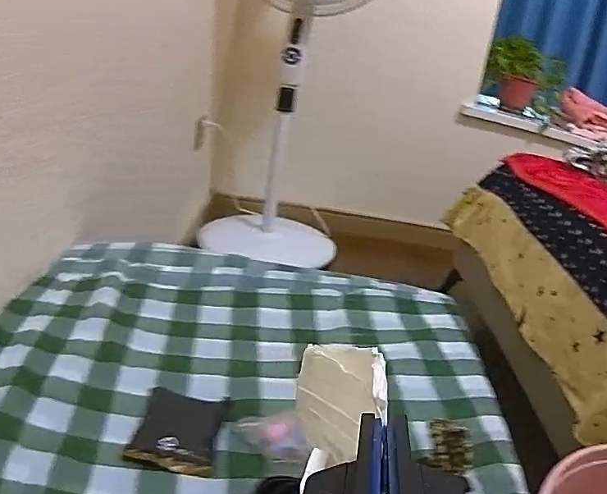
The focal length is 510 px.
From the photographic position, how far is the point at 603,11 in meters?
1.88

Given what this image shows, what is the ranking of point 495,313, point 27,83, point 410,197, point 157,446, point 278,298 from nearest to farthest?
1. point 157,446
2. point 27,83
3. point 278,298
4. point 495,313
5. point 410,197

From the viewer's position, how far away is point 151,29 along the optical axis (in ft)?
2.45

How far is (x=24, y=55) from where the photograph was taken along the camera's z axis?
401 millimetres

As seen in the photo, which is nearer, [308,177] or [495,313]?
[495,313]

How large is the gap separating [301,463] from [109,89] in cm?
54.9

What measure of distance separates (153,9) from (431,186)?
112.1cm

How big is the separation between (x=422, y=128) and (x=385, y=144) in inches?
5.07

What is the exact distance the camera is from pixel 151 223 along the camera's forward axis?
3.219ft

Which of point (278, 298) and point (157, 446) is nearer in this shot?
point (157, 446)

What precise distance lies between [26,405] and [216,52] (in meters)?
1.15

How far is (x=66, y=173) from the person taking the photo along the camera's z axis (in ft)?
1.83

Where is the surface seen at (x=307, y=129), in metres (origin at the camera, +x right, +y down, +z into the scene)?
(0.005, -0.362, 1.529)

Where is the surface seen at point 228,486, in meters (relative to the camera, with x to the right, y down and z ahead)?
(-0.054, 0.155, 0.305)

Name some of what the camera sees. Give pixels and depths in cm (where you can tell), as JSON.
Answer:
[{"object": "clear plastic wrapper", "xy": [275, 430]}, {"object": "small dark patterned scrap", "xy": [451, 445], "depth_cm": 30.2}, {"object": "cream-white wrapper", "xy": [340, 395]}, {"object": "black packet", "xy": [178, 432], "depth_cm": 33.8}, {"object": "green checked bench", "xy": [16, 424], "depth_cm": 30.6}]

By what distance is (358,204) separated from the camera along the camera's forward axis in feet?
5.36

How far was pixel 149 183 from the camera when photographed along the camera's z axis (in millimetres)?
931

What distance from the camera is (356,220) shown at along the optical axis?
164.6cm
